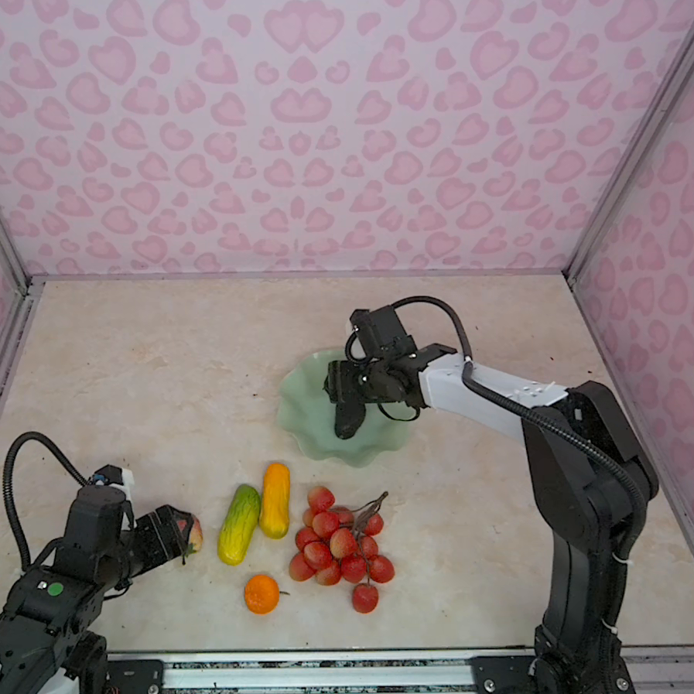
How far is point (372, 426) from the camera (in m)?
0.98
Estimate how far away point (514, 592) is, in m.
0.83
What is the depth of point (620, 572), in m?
0.56
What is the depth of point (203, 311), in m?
1.18
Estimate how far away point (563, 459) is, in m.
0.52
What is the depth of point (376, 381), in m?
0.83
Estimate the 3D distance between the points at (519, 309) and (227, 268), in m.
0.62
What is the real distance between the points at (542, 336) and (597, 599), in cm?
63.3
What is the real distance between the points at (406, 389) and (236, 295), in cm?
55.2
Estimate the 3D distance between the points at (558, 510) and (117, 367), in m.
0.79
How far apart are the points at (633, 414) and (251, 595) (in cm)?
78.0
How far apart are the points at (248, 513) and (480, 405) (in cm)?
39.7
